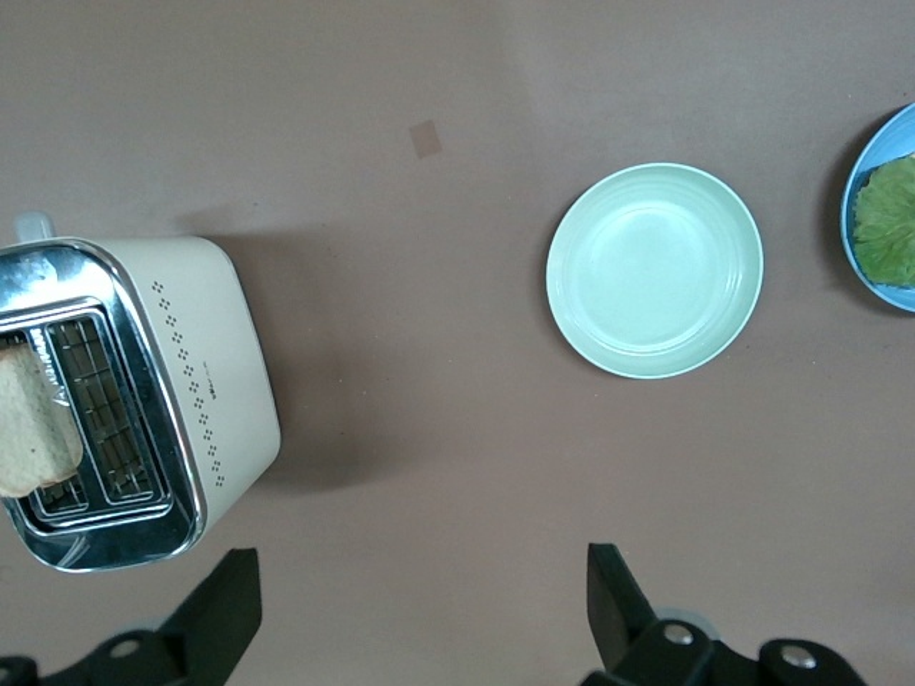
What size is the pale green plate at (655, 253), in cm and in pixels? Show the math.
Actual span ≈ 19.9 cm
Opposite edges: (576, 349), (733, 192)
Span in the image = √((733 - 576)² + (349 - 192)²) = 222 px
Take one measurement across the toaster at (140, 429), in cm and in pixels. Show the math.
Actual span ≈ 24.8 cm
Opposite edges: (137, 238), (143, 563)
Span in the image = √((143 - 137)² + (563 - 238)²) = 325 px
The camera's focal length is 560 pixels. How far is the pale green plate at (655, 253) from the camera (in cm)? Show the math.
Distance = focal length · actual span / span in the image = 560 · 19.9 / 222 = 50.2 cm
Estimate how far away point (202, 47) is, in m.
0.509
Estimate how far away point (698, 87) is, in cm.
49.7
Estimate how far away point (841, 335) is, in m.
0.535
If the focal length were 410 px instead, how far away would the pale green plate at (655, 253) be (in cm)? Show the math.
Distance = focal length · actual span / span in the image = 410 · 19.9 / 222 = 36.8 cm
